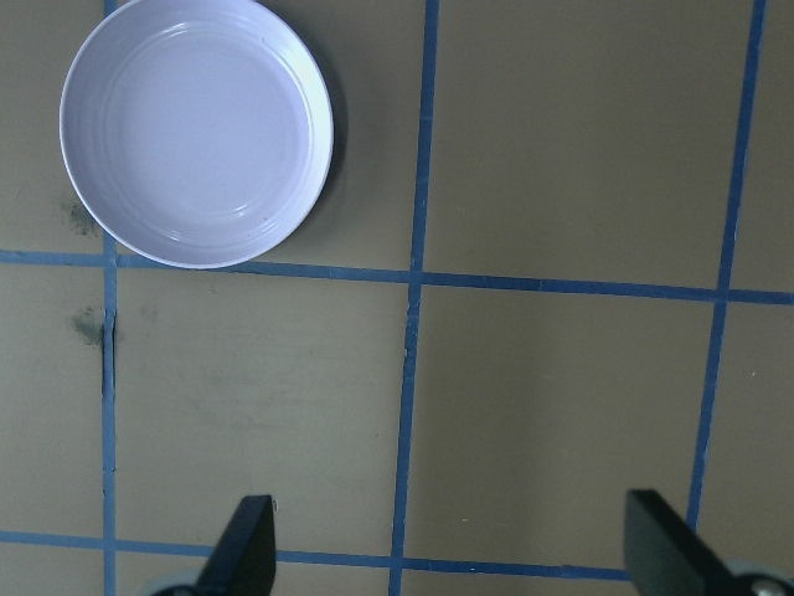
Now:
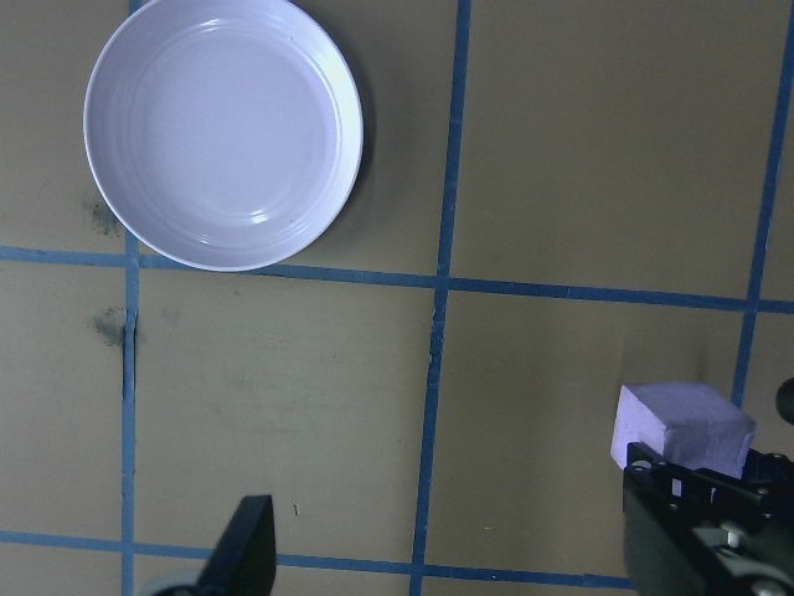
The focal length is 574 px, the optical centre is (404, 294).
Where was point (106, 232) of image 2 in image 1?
[84, 233]
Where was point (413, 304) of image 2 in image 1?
[387, 299]
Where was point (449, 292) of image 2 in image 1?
[423, 286]
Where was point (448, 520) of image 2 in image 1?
[426, 513]
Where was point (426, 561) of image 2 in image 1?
[405, 554]
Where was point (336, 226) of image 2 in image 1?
[310, 223]
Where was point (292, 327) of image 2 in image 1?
[268, 323]
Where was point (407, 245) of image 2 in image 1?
[380, 241]
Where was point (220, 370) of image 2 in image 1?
[198, 367]
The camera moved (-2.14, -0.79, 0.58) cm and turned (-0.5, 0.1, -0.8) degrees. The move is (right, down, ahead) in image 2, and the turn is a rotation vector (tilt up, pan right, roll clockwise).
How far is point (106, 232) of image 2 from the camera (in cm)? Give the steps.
Match in image 1: (84, 233)
Lens distortion: small
Corrected for the turn = (84, 233) rotated by (0.5, -0.1, 0.8) degrees = (83, 223)
Disparity in x = 83 − 106 = -23 px
Pixels from centre = 83 − 404 = -321 px
Depth = (focal length × move right − pixels from centre × move ahead) ÷ disparity = (574 × (-2.14) − (-321) × 0.58) ÷ (-23) = (-1228.36 − (-186.18)) ÷ (-23) = -1042.18 ÷ (-23) = 45.3 cm
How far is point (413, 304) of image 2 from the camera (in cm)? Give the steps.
Match in image 1: (387, 299)
Lens distortion: small
Corrected for the turn = (387, 299) rotated by (0.5, -0.1, 0.8) degrees = (386, 294)
Disparity in x = 386 − 413 = -27 px
Pixels from centre = 386 − 404 = -18 px
Depth = (focal length × move right − pixels from centre × move ahead) ÷ disparity = (574 × (-2.14) − (-18) × 0.58) ÷ (-27) = (-1228.36 − (-10.44)) ÷ (-27) = -1217.92 ÷ (-27) = 45.1 cm
